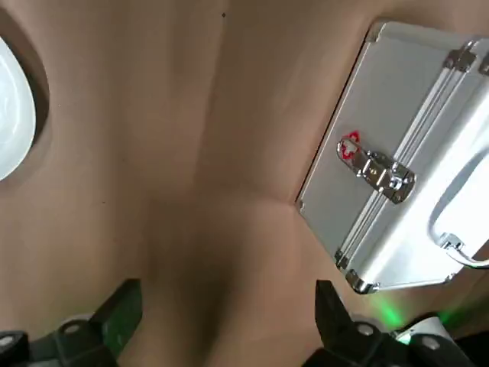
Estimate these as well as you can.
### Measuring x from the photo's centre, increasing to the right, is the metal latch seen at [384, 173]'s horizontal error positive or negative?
positive

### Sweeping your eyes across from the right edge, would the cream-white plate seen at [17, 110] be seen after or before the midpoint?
after

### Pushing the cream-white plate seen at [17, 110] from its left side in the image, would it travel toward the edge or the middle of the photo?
the middle

